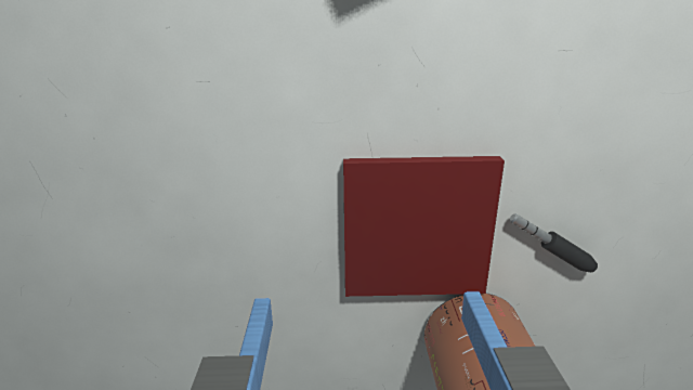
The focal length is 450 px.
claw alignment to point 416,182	3 cm to the right; 2 cm up.
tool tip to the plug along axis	9 cm.
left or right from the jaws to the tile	Right.
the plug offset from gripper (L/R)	12 cm to the right.
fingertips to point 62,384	28 cm.
